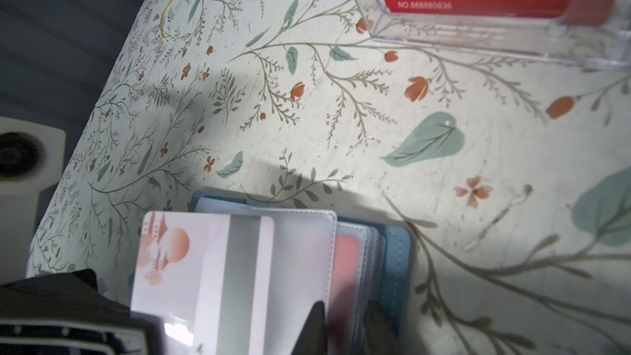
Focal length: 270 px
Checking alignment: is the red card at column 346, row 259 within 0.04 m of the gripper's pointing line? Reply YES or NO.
YES.
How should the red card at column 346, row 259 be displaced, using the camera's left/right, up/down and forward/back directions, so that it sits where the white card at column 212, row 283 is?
Left: 0.049 m, then down: 0.009 m, then forward: 0.002 m.
